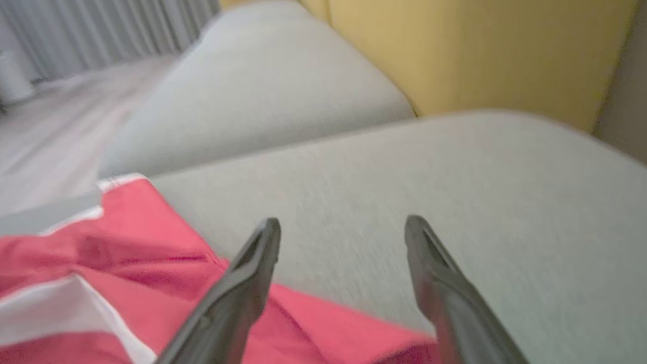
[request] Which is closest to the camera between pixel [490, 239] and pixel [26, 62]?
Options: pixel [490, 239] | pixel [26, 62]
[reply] pixel [490, 239]
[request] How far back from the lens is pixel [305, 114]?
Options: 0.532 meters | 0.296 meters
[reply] 0.532 meters
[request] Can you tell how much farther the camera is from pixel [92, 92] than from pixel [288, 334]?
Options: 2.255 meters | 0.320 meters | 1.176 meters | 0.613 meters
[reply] 2.255 meters
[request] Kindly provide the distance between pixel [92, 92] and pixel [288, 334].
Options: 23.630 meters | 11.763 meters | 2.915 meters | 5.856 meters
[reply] 2.915 meters
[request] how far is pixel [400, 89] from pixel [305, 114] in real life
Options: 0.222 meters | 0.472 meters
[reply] 0.222 meters
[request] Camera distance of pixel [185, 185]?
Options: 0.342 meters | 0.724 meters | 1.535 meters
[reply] 0.342 meters
